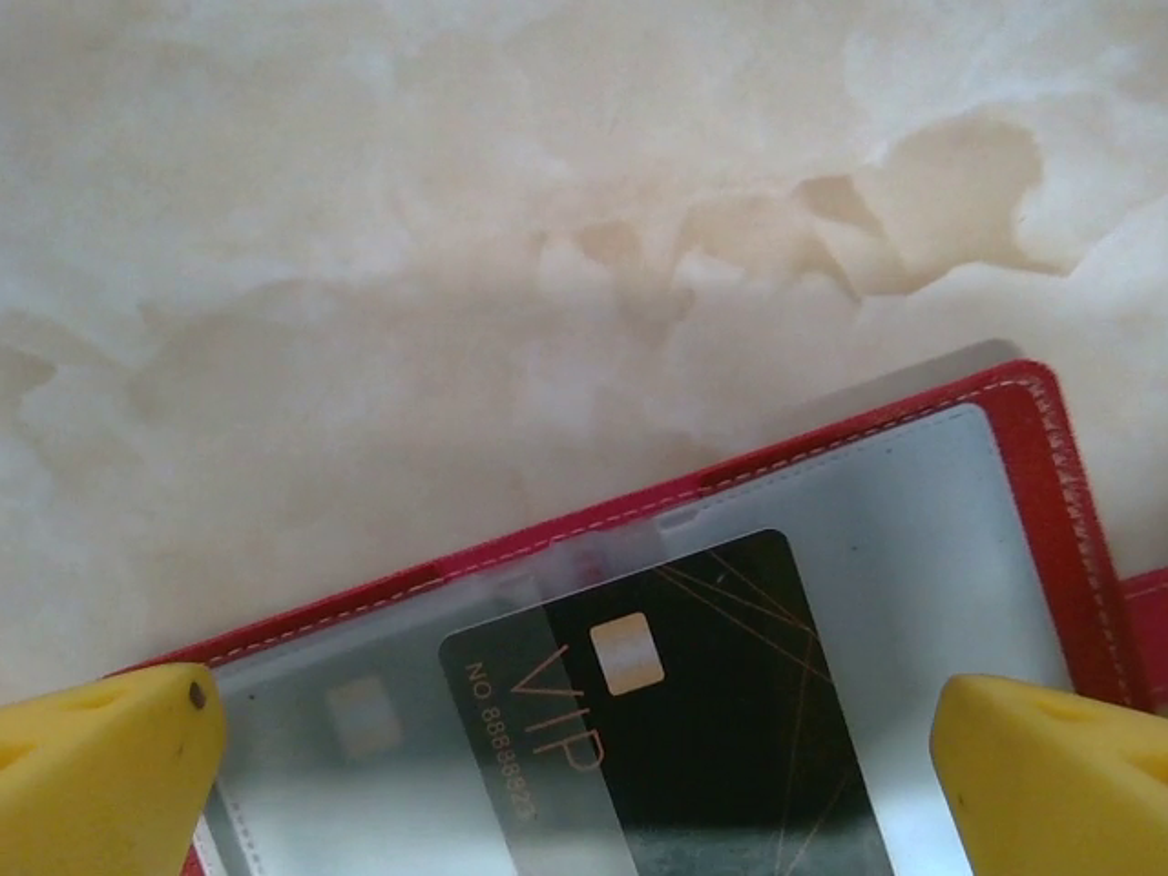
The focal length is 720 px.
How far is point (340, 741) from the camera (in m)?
0.11
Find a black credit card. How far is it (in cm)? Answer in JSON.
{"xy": [650, 712], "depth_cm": 10.6}
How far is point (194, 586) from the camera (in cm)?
11.5
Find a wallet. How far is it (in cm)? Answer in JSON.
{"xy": [683, 676], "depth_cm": 10.6}
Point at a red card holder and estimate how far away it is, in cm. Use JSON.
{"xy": [1108, 621], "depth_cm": 11.3}
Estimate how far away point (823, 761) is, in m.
0.11
